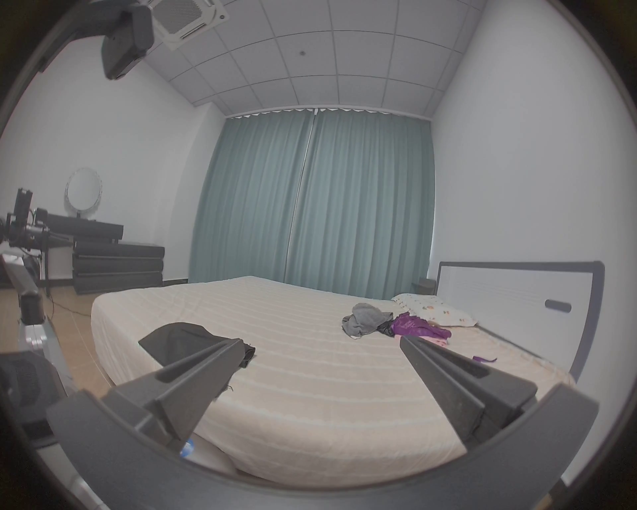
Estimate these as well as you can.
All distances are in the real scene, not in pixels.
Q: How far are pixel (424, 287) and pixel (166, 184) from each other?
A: Around 3.63 metres.
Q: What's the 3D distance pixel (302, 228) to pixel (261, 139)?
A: Looks like 1.55 metres.
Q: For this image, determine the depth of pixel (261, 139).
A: I'd say 2.19 metres.
